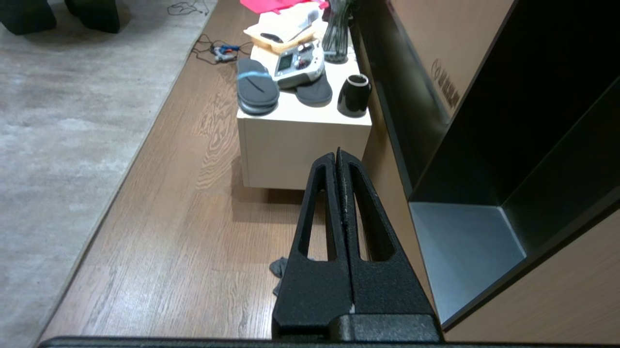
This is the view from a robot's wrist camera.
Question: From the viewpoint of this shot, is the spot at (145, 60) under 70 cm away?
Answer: No.

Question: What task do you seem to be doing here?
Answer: I seem to be getting ready to pick up or tidy small items, though the exact task isn't clear.

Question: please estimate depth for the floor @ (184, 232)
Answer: 102.9 cm.

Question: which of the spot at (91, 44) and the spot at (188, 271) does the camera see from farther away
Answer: The spot at (91, 44).

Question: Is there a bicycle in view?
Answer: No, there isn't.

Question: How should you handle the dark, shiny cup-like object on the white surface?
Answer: Grip it gently and keep it upright.

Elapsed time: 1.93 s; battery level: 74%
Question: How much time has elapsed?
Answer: The elapsed time is 1.93 seconds.

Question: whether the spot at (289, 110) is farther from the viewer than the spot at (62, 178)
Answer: No.

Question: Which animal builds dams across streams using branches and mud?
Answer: Beavers build dams across streams using branches and mud.

